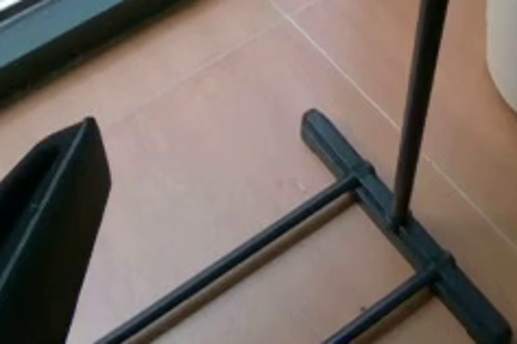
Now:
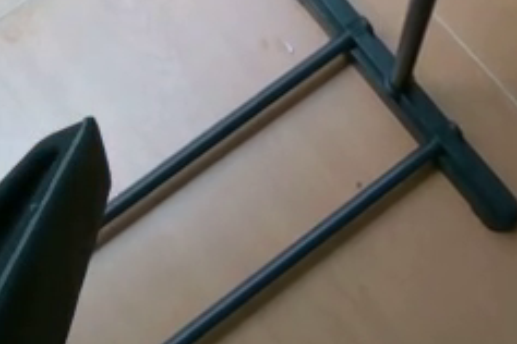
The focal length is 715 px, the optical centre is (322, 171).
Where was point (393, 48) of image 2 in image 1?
[391, 185]
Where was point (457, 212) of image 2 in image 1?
[452, 334]
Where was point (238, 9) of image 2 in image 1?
[258, 154]
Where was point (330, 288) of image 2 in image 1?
out of view
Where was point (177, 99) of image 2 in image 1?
[200, 229]
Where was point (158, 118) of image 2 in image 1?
[181, 245]
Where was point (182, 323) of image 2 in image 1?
out of view
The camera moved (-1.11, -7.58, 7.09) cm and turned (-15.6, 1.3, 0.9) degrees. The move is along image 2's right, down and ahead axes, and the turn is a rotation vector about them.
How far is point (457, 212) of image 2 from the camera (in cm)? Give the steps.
In image 1: (452, 334)
Lens distortion: small
With the camera's turn undone = (452, 334) rotated by (15.6, -1.3, -0.9) degrees = (433, 134)
Disparity in y = 134 - 212 = -78 px
Pixels from centre = 134 - 171 = -37 px
Depth = (focal length × move down - pixels from centre × move ahead) / disparity = (715 × (-7.58) - (-37) × 7.09) / (-78) = (-5419.7 - (-262.33)) / (-78) = -5157.37 / (-78) = 66.1 cm
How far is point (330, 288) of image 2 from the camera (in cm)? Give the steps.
In image 1: out of view, so can't triangulate
Estimated depth ≈ 65.4 cm
